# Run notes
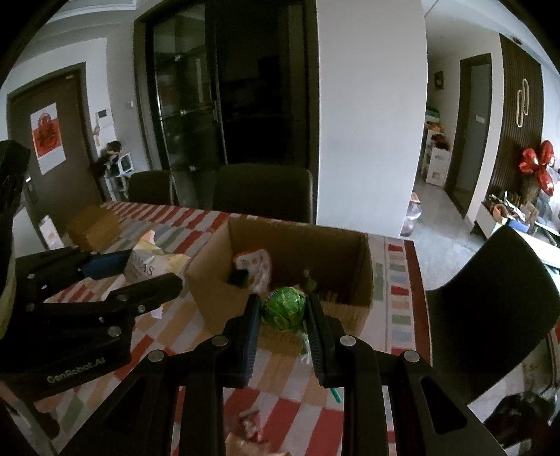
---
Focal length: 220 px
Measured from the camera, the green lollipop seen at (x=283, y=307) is 4.2 in away.
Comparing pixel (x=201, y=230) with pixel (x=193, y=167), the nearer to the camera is pixel (x=201, y=230).
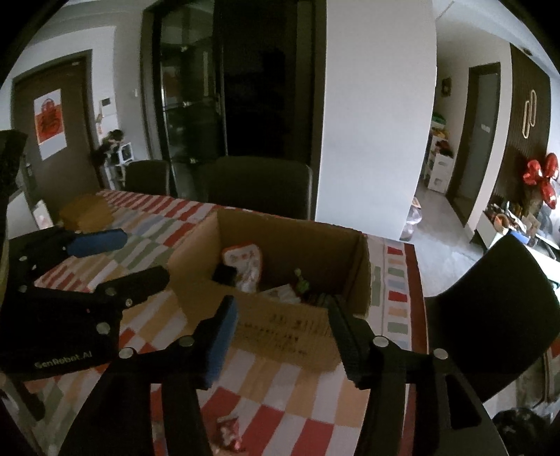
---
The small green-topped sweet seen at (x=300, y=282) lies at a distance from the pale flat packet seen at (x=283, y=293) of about 1.3 in.
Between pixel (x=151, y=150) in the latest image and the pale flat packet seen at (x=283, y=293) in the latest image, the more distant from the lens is pixel (x=151, y=150) in the latest image.
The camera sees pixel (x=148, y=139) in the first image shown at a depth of 60.3 in.
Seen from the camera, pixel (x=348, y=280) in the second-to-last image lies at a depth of 14.7 in.
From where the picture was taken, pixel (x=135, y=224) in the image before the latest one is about 26.3 in away.
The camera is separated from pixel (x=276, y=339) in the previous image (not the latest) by 11.1 in.
